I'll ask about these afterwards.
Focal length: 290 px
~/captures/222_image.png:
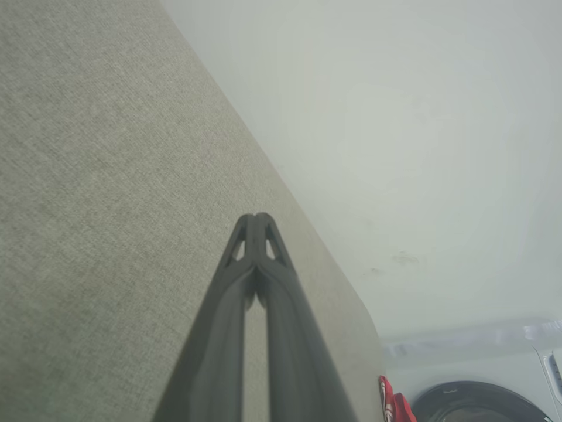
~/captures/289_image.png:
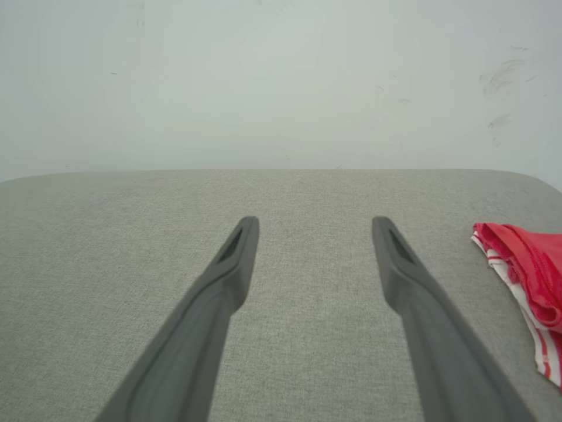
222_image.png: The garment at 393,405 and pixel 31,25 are 67.7 cm apart.
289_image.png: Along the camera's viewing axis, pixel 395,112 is 60.6 cm out.
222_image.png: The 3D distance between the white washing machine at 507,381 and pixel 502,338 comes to 14.2 cm.
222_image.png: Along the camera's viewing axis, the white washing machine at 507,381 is 95.0 cm out.
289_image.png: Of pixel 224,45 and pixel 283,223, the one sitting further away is pixel 224,45.
